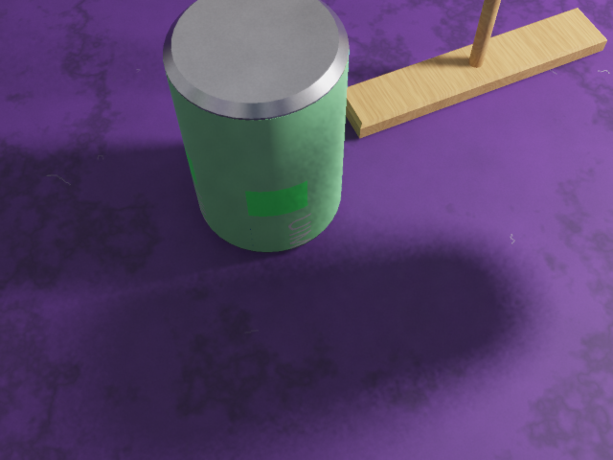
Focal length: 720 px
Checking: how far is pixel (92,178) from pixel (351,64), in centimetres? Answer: 16.2 cm
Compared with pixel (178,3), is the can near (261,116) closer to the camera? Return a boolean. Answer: true
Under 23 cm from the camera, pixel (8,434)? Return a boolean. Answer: false
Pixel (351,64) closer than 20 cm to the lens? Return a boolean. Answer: false
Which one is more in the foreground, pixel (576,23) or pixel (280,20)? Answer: pixel (280,20)
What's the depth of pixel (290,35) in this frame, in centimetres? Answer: 28.2 cm
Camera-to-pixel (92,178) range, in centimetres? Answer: 38.2 cm
